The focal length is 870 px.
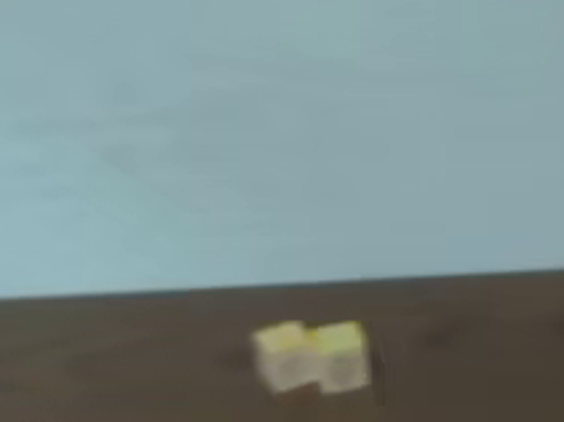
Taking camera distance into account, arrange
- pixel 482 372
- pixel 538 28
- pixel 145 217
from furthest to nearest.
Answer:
pixel 145 217 → pixel 538 28 → pixel 482 372

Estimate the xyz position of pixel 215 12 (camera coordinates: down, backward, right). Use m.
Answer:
(-0.133, -0.594, -0.043)

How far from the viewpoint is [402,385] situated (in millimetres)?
524

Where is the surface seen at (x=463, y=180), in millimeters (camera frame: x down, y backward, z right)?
(-22, -614, 131)

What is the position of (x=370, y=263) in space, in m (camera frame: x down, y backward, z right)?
(0.040, -0.650, 0.068)

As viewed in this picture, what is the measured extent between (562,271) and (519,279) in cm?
3.3

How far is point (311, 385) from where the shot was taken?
0.538m

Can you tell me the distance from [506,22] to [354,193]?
0.160 m

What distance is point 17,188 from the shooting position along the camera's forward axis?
2.194ft

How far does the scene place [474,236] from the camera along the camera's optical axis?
24.81 inches

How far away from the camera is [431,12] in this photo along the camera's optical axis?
0.572 metres

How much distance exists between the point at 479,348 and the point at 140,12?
319 millimetres

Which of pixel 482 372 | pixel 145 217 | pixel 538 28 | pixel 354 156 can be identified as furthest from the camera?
pixel 145 217

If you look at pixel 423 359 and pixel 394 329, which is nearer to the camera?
pixel 423 359

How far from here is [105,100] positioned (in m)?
0.631

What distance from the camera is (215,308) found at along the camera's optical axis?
2.127ft

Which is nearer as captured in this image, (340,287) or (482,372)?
(482,372)

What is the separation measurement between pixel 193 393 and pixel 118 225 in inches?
6.72

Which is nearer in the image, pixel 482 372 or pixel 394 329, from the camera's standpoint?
pixel 482 372

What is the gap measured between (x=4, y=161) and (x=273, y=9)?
0.235m

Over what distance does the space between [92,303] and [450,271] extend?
0.277 metres

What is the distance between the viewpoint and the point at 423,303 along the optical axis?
613mm

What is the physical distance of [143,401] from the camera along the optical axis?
54.9cm
